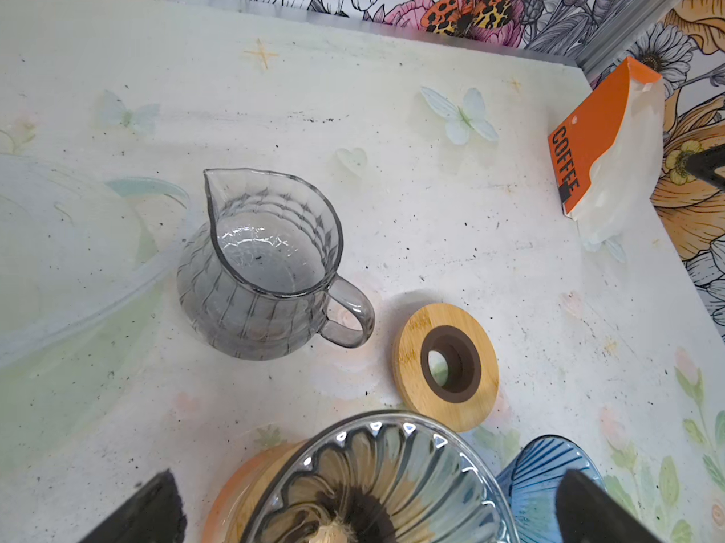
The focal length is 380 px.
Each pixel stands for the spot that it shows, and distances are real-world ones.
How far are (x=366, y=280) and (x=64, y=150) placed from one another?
24.7 cm

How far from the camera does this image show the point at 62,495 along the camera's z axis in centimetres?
21.9

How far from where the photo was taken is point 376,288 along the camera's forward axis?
35.1 centimetres

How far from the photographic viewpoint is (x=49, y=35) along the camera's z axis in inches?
12.45

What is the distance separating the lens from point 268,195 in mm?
262

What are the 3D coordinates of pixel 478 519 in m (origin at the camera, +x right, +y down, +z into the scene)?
(0.047, 0.094, 0.154)

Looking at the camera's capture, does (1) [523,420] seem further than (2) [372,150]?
No

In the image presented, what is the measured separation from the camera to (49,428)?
22.8cm

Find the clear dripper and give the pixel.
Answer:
(429, 481)

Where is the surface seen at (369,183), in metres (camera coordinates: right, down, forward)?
(0.008, -0.083, 0.392)

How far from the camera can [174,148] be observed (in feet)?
1.059

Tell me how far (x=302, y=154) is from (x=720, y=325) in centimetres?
70.9

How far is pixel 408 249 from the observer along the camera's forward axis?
380 millimetres

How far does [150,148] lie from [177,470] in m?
0.227

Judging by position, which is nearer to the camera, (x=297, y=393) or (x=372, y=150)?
(x=297, y=393)

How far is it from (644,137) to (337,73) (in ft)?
1.196

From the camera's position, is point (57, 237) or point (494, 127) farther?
point (494, 127)

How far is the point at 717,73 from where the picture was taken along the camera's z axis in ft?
1.883
